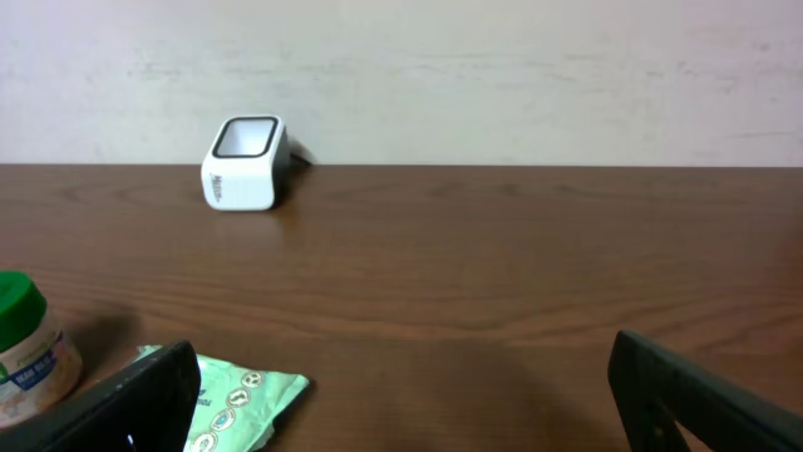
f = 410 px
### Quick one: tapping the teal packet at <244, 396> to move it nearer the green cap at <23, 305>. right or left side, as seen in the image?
right

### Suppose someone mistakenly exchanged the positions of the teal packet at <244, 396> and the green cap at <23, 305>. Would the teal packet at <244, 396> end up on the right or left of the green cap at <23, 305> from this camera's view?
left

